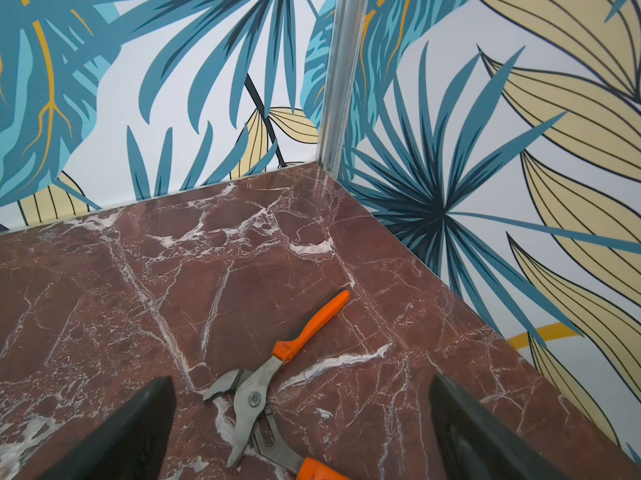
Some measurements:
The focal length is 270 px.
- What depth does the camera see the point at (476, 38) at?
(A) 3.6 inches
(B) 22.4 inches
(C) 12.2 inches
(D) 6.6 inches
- C
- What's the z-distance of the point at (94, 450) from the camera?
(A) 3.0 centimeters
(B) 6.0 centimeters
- B
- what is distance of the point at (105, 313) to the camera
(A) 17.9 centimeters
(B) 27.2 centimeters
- B
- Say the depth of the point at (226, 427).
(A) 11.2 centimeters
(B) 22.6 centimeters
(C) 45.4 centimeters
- B
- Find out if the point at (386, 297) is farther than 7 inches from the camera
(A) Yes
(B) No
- A
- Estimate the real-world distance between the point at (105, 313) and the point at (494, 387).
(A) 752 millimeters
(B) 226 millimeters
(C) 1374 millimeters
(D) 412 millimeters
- D
